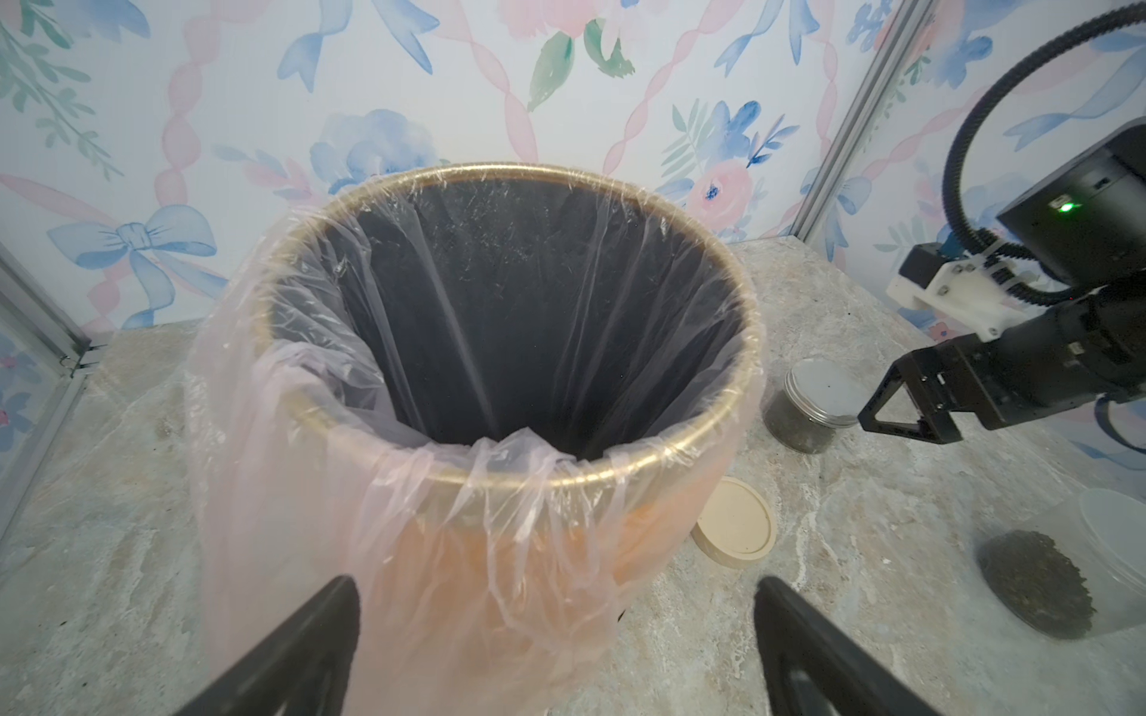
To centre the silver-lidded jar in a zoomed-in view, which direction should the image itself be dragged, right or left? -> left
If the arm reached for the image centre instead of the silver-lidded jar, which way would it need to shift to reach the silver-lidded jar, right or left? -> right
A scanner reads this picture one horizontal line at a time, beginning with the top line. Which of the silver-lidded jar or the lid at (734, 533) does it reach first? -> the silver-lidded jar
If this image loads line by line from the top down, which of the silver-lidded jar or the lid appears on screen first? -> the silver-lidded jar
